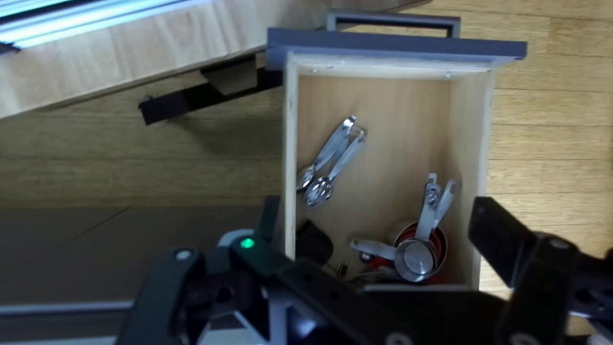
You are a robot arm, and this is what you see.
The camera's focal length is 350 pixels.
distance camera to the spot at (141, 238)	82 cm
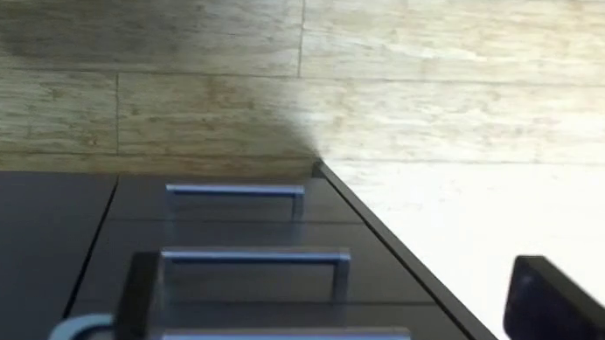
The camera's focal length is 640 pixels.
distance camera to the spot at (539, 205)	123 cm
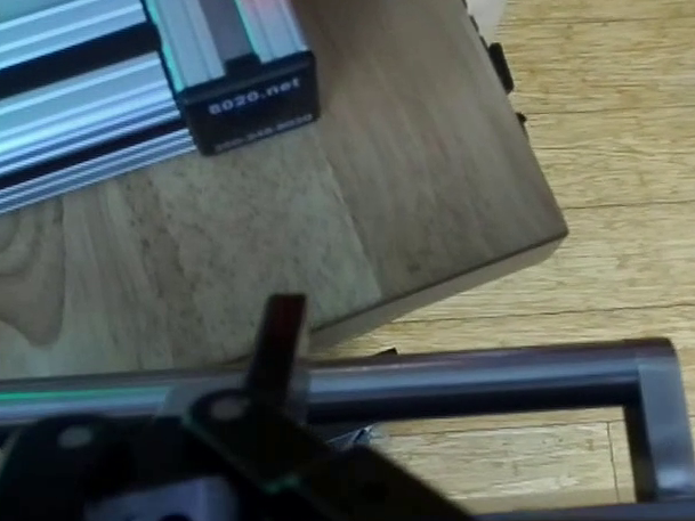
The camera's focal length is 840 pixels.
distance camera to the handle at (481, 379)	19 cm
